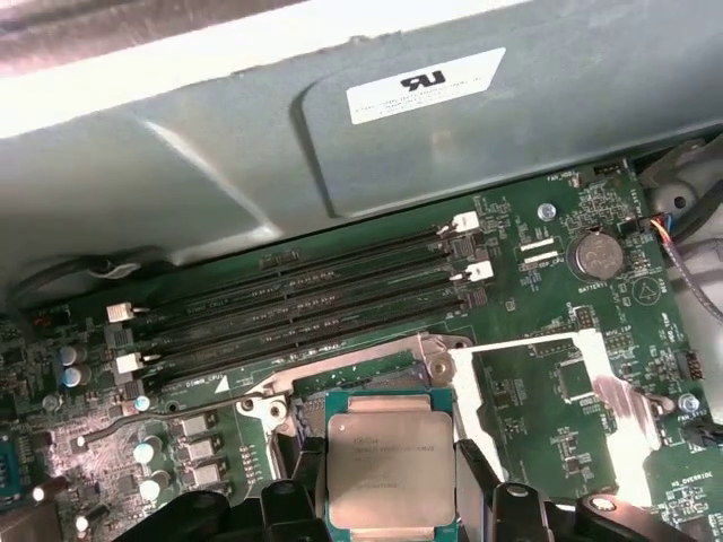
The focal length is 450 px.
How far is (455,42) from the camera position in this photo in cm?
7.4

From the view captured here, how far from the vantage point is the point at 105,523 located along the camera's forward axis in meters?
0.187

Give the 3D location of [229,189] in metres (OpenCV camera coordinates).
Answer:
(-0.035, -0.024, 0.120)

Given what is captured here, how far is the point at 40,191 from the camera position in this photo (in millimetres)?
98

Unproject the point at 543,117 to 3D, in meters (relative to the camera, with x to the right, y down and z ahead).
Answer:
(0.052, -0.045, 0.127)

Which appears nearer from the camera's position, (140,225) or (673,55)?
(673,55)

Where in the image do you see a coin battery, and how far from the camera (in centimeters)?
(597, 253), 18.8 centimeters

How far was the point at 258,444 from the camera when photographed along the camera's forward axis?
0.620 feet

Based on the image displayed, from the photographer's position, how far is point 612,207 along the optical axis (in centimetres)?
19.6

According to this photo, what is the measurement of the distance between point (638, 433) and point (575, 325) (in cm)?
6.0

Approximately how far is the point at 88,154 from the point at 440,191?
0.447 feet

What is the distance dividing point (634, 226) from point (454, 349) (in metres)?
0.097

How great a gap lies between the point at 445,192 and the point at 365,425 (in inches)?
3.97

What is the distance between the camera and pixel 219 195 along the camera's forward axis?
0.126m

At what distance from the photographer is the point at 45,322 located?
0.631 ft

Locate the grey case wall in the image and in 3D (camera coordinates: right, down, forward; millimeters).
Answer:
[339,147], at (-5, -31, 108)

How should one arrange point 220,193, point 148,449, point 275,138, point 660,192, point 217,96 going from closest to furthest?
point 217,96 < point 275,138 < point 220,193 < point 148,449 < point 660,192

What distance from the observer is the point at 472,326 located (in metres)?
0.192

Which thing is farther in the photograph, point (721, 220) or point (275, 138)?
point (721, 220)

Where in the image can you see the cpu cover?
(588, 350)
